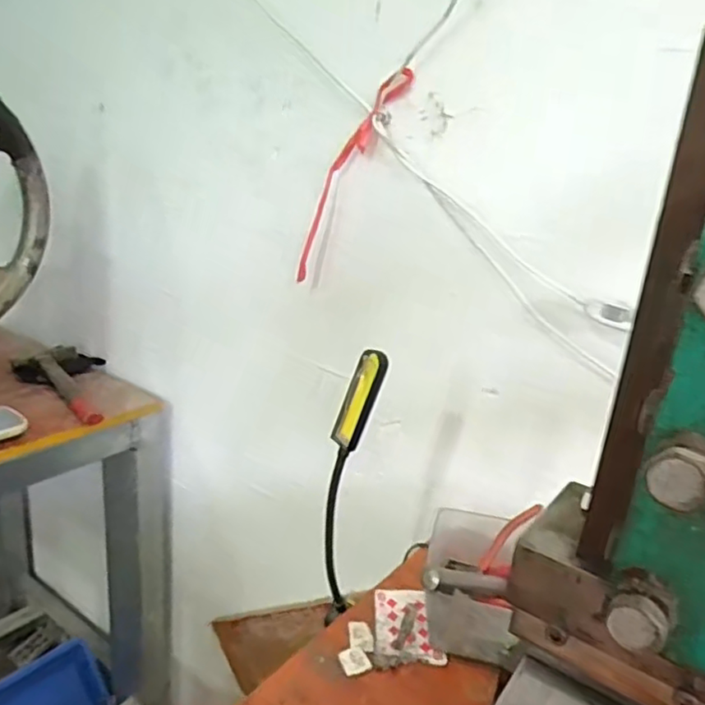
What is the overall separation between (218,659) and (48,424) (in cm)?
55.3

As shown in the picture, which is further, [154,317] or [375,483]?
[154,317]

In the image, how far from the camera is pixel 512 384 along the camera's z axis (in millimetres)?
670

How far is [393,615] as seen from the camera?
0.56 meters

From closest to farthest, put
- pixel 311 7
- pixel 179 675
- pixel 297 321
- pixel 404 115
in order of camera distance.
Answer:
pixel 404 115
pixel 311 7
pixel 297 321
pixel 179 675

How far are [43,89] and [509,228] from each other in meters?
0.68

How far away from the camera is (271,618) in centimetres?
94.2

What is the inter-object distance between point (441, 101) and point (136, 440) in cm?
66.0

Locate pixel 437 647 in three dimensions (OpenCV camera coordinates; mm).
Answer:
(71, 245, 521)

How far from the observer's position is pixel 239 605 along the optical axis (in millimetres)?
1048

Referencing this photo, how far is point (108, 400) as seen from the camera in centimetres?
94.8

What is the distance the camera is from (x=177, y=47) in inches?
38.46

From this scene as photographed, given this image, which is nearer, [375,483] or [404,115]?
[404,115]

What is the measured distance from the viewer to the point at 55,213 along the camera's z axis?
0.91 metres

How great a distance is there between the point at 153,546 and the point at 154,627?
0.16m

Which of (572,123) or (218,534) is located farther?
(218,534)

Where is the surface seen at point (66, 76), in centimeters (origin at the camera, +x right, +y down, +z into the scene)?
(-42.2, -40.8, 92.3)

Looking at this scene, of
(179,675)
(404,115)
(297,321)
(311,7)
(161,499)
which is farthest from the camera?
(179,675)

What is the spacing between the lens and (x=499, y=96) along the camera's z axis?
0.62m

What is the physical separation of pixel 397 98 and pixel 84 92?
21.93 inches

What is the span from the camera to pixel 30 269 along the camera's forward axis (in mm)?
851

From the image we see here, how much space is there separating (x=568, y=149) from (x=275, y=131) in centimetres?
32.7

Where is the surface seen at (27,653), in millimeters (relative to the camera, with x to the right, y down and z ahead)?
(-696, 645, 1341)
